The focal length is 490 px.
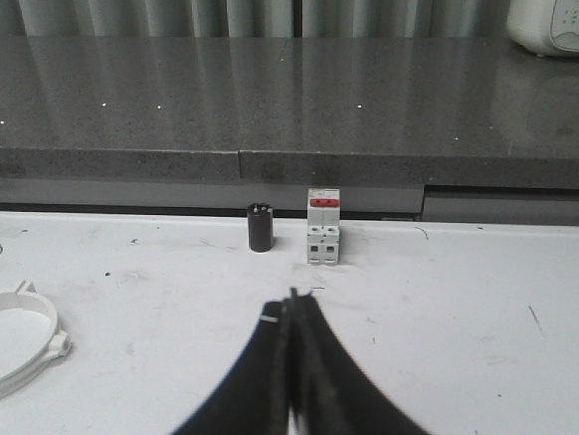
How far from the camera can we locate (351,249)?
0.575 metres

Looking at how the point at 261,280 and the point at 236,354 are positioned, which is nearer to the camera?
the point at 236,354

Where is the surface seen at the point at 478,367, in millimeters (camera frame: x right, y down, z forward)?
(161, 128, 429)

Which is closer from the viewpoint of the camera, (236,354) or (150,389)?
(150,389)

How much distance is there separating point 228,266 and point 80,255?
0.177 meters

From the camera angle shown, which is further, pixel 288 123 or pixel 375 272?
pixel 288 123

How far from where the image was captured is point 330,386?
77 millimetres

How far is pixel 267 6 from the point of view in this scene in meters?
1.131

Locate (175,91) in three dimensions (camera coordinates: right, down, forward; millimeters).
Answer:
(-183, -203, 780)

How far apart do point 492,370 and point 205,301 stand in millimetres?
275

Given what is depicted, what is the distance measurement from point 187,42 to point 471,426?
94.8cm

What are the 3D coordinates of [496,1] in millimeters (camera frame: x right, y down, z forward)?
(464, -483, 1097)

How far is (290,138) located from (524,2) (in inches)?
24.11

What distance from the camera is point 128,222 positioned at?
24.87 inches

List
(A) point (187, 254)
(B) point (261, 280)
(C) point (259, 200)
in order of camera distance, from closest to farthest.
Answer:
(B) point (261, 280) → (A) point (187, 254) → (C) point (259, 200)

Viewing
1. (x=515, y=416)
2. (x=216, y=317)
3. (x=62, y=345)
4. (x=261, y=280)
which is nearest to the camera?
(x=515, y=416)

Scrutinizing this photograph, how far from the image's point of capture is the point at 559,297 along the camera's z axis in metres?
0.503

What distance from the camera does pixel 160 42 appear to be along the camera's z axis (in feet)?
3.519

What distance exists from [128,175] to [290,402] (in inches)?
22.31

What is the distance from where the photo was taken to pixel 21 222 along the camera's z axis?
0.634 meters

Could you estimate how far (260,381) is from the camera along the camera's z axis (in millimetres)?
79

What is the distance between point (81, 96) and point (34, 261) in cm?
31.7

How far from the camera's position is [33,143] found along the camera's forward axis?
613 mm
